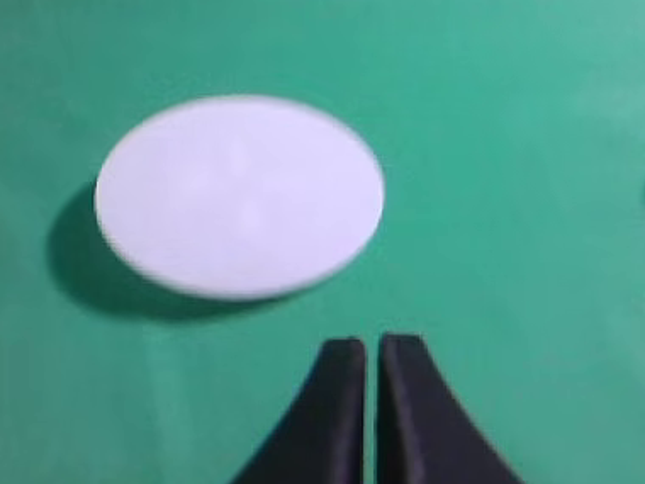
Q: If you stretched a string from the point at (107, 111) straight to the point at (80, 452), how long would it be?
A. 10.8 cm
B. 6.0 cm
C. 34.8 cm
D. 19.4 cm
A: D. 19.4 cm
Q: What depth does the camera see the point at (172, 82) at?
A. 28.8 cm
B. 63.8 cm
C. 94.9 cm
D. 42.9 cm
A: D. 42.9 cm
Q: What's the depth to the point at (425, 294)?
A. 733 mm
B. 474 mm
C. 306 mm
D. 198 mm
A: C. 306 mm
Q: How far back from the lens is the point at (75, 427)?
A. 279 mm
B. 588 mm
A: A. 279 mm
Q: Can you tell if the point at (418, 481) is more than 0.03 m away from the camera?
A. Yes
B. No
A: A. Yes
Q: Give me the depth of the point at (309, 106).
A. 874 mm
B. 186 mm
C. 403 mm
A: C. 403 mm
